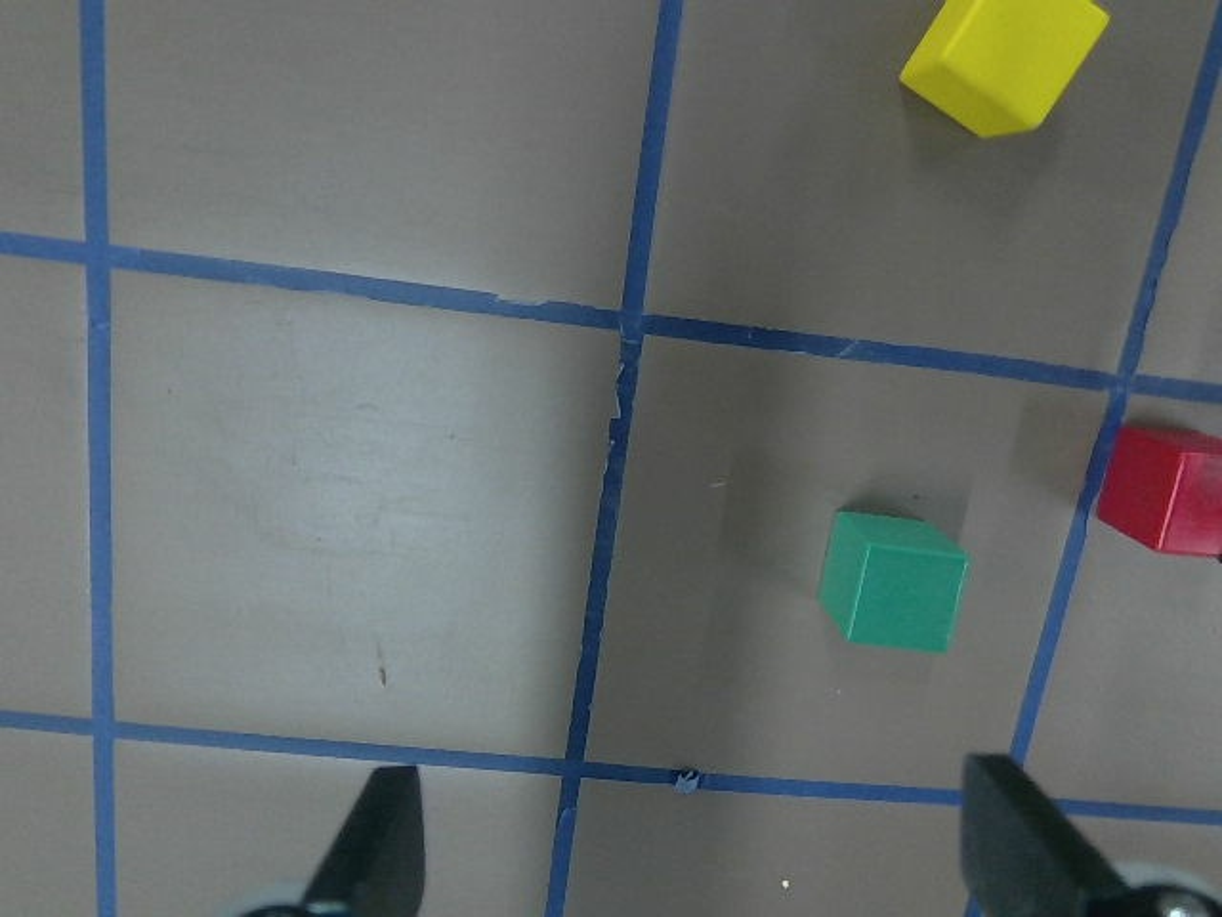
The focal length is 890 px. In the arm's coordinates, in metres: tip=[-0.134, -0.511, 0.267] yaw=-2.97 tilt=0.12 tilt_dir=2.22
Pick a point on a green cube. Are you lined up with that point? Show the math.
Green cube: at (892, 572)
Going straight down, the gripper lands at: (612, 457)
Error right in the image ≈ 0.123 m
Error up in the image ≈ -0.048 m
Image right, in the arm's axes = (cos(yaw), sin(yaw)) = (cos(-2.97), sin(-2.97)) = (-0.985, -0.171)
Image up, in the arm's axes = (-sin(yaw), cos(yaw)) = (0.171, -0.985)
Move = error right * image right + error up * image up = 0.123 * (-0.985, -0.171) + (-0.048) * (0.171, -0.985) = (-0.129, 0.026) m
Target = tip + move = (-0.134, -0.511) + (-0.129, 0.026) = (-0.263, -0.485) m
Length of the move = sqrt((-0.129)^2 + 0.026^2) = 0.132 m
Lined up (within 0.02 m)? 0.132 >= 0.02, so no
